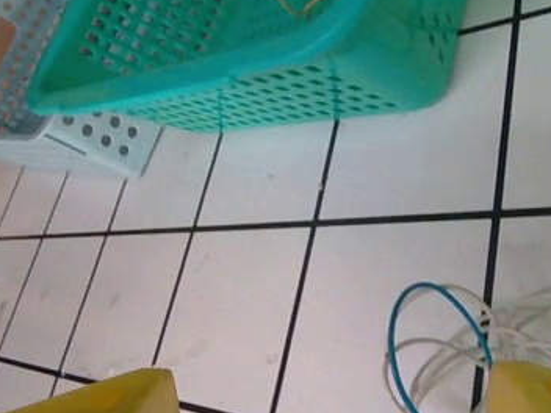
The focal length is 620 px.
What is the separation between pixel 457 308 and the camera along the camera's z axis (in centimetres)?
24.7

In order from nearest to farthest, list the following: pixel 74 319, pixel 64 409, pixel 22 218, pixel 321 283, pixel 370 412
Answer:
pixel 64 409, pixel 370 412, pixel 321 283, pixel 74 319, pixel 22 218

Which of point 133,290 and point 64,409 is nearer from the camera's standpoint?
point 64,409

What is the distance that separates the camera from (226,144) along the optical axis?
1.319 feet

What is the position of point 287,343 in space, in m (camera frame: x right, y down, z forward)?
(0.006, 0.066, 0.302)

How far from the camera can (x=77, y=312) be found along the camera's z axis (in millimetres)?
445

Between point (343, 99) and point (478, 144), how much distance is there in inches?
2.58

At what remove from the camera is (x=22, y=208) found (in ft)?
1.901

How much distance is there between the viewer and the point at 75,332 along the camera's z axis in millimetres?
436

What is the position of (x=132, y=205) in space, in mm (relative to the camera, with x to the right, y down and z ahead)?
(-102, -1, 451)

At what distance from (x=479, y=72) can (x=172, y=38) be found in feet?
0.718

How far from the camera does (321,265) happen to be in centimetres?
30.6

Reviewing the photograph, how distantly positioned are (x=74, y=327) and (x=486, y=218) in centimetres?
30.2

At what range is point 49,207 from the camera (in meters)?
0.543

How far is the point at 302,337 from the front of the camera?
0.975 feet

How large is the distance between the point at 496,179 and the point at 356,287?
8.0 centimetres

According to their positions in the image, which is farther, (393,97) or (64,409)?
(393,97)

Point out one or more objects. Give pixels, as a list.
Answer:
- cables (520, 354)
